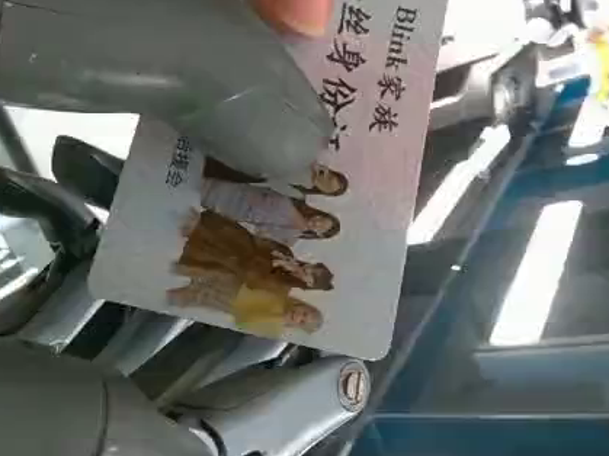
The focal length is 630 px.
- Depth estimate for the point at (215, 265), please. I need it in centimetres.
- Approx. 11.5cm.
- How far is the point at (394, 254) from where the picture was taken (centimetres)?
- Approx. 12.1cm.
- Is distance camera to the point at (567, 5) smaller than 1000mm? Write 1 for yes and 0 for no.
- 0
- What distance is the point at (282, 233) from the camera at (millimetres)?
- Approx. 117mm.
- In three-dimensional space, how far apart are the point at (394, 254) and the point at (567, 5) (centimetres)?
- Approx. 201.9cm.
